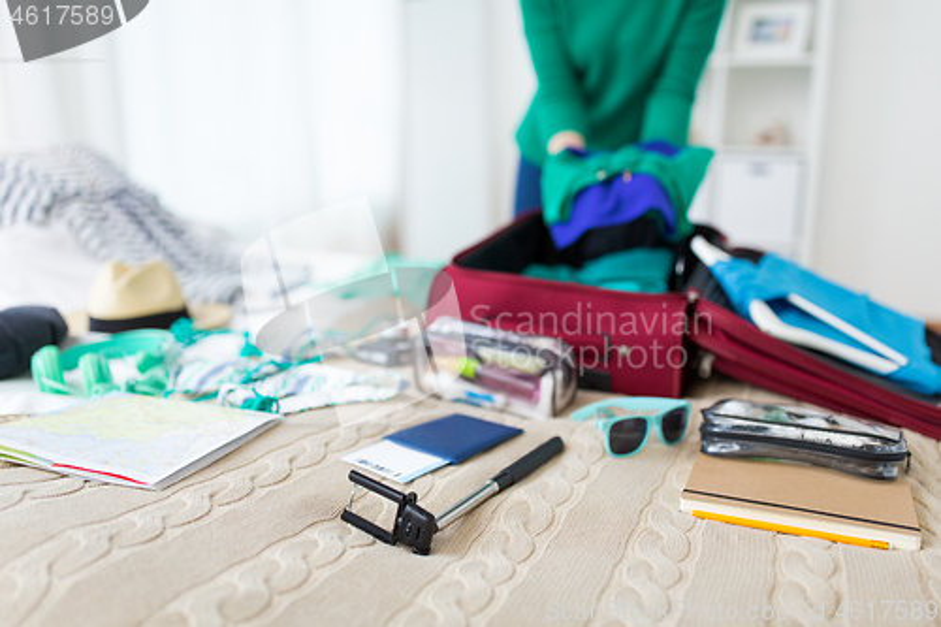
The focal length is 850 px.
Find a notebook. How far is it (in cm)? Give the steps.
Position in the image: (802, 501)
Edge pixels: (687, 482), (917, 520)
Apparent span = sqrt((917 - 687)**2 + (520 - 482)**2) = 233 px
Physical span ~ 22.0 cm
Distance from the camera = focal length * physical span / apparent span = 850 * 22.0 / 233 = 80.3 cm
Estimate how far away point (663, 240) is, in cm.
141.6
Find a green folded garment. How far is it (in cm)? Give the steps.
Position in the image: (618, 162)
Edge pixels: (542, 181), (704, 174)
Apparent span = sqrt((704 - 542)**2 + (181 - 174)**2) = 162 px
Physical span ~ 27.3 cm
Distance from the camera = focal length * physical span / apparent span = 850 * 27.3 / 162 = 143.2 cm
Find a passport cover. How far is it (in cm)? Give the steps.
Position in the image: (454, 437)
Edge pixels: (388, 439), (522, 432)
Apparent span = sqrt((522 - 388)**2 + (439 - 432)**2) = 134 px
Physical span ~ 14.9 cm
Distance from the camera = focal length * physical span / apparent span = 850 * 14.9 / 134 = 94.5 cm
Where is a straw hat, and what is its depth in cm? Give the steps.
Position in the image: (142, 302)
Edge pixels: (66, 315), (230, 307)
Apparent span = sqrt((230 - 66)**2 + (315 - 307)**2) = 164 px
Physical span ~ 24.2 cm
Distance from the camera = focal length * physical span / apparent span = 850 * 24.2 / 164 = 125.4 cm
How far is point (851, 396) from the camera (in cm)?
101.4
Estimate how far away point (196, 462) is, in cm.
86.6
